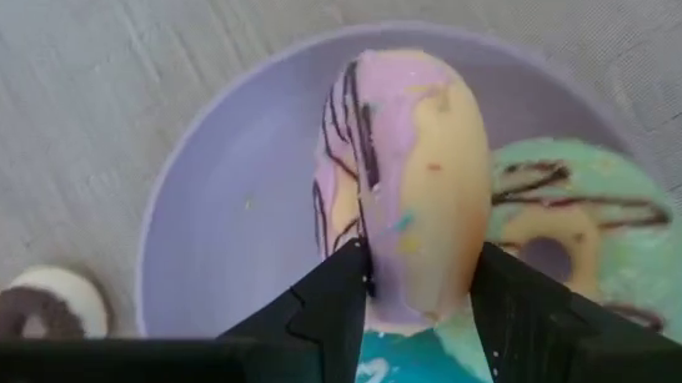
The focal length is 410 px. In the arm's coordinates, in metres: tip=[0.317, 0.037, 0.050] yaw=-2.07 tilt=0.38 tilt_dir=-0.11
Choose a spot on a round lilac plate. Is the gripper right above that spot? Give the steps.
Round lilac plate: at (226, 248)
Where the gripper would land: (421, 268)
Offset right in the picture ≈ -0.085 m
Offset up in the picture ≈ -0.003 m
Picture right, in the arm's axes = (cos(yaw), sin(yaw)) = (cos(-2.07), sin(-2.07)) = (-0.479, -0.878)
Picture up, in the arm's axes = (-sin(yaw), cos(yaw)) = (0.878, -0.479)
Move = offset right × picture right + offset up × picture up = -0.085 × (-0.479, -0.878) + (-0.003) × (0.878, -0.479) = (0.038, 0.076) m
Goal = tip + move = (0.317, 0.037) + (0.038, 0.076) = (0.355, 0.113) m
Distance to move = √(0.038² + 0.076²) = 0.085 m
Lined up (within 0.02 m)? 0.085 ≥ 0.02, so no
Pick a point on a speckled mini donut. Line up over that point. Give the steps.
Speckled mini donut: at (51, 296)
Where the gripper would land: (421, 268)
Offset right in the picture ≈ -0.159 m
Offset up in the picture ≈ -0.023 m
Picture right, in the arm's axes = (cos(yaw), sin(yaw)) = (cos(-2.07), sin(-2.07)) = (-0.479, -0.878)
Picture up, in the arm's axes = (-sin(yaw), cos(yaw)) = (0.878, -0.479)
Move = offset right × picture right + offset up × picture up = -0.159 × (-0.479, -0.878) + (-0.023) × (0.878, -0.479) = (0.056, 0.151) m
Goal = tip + move = (0.317, 0.037) + (0.056, 0.151) = (0.373, 0.188) m
Distance to move = √(0.056² + 0.151²) = 0.161 m
Lined up before the move (within 0.02 m)? 0.161 ≥ 0.02, so no
